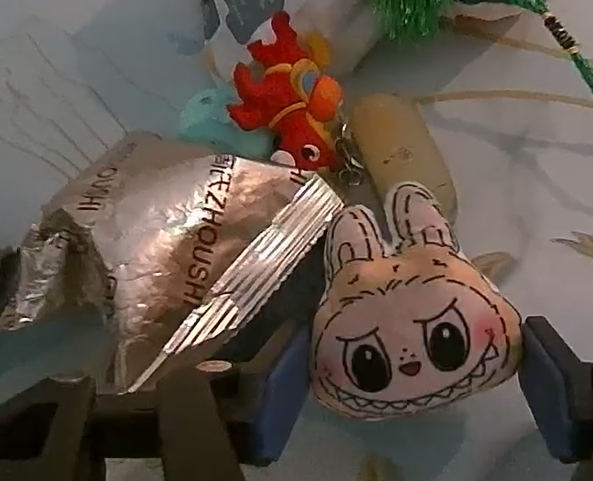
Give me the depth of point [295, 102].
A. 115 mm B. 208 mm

B

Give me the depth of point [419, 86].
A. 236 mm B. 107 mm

A

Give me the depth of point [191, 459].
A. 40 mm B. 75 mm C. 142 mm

B

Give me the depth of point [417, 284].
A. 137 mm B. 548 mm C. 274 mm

A

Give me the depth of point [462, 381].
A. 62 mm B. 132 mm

B

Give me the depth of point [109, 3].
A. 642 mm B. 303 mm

B

